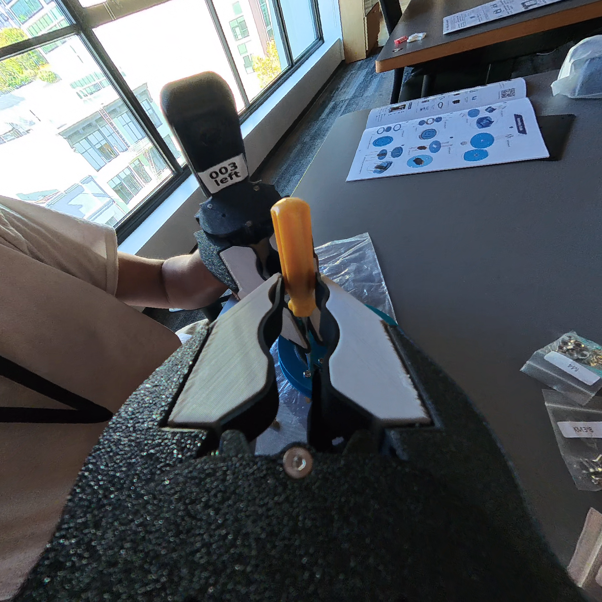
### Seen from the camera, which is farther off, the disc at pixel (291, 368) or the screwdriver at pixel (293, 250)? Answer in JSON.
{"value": "disc"}

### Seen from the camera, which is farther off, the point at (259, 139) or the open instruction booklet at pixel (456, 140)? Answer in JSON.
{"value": "point at (259, 139)"}

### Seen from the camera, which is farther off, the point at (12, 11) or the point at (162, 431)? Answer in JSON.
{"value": "point at (12, 11)"}

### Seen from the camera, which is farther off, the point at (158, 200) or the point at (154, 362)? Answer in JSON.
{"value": "point at (158, 200)"}

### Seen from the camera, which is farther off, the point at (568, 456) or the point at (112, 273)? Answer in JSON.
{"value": "point at (112, 273)"}

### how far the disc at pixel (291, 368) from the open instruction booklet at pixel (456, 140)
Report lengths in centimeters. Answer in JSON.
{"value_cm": 48.6}

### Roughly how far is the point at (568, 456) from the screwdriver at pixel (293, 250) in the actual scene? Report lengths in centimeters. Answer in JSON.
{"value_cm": 23.1}

